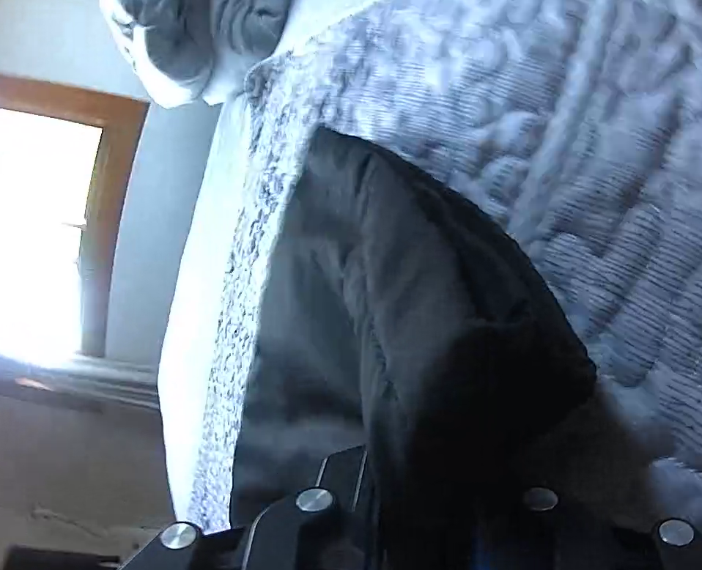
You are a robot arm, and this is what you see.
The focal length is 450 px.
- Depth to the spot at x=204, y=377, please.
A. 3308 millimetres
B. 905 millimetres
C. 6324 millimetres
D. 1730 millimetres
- B.
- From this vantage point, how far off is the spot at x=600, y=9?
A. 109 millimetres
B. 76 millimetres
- A.
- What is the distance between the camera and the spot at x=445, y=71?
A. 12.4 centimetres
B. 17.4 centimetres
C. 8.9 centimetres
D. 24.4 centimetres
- B.
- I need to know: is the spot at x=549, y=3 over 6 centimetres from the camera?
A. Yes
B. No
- A.
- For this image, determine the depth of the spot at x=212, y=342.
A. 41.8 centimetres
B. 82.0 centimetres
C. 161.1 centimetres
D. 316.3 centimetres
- B.
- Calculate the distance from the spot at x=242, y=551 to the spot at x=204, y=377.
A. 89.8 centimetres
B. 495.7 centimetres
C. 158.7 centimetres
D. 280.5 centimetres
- A.
